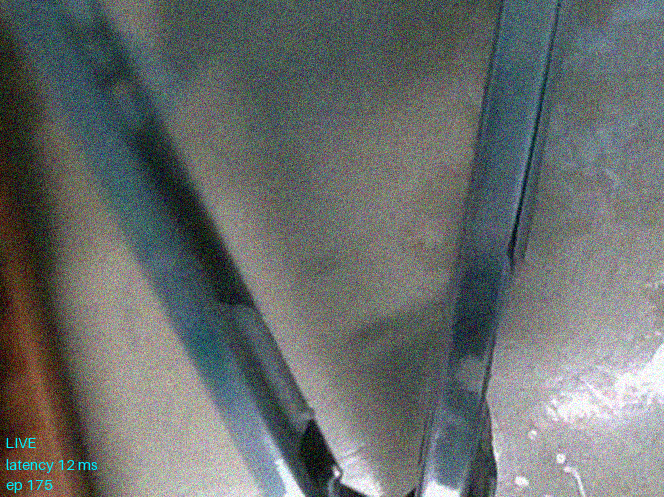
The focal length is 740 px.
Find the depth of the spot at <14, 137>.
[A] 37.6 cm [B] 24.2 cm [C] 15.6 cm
C

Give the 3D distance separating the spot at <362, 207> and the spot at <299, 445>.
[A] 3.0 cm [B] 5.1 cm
B

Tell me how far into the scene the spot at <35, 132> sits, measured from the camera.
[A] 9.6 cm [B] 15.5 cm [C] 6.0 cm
B

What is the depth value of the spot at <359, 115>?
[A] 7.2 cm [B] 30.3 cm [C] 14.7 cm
C

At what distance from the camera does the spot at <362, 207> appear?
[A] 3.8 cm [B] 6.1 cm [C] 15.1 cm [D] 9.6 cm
C

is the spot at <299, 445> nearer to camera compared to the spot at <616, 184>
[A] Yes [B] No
A

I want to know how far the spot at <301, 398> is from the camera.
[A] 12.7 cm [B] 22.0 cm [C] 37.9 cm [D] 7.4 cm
A

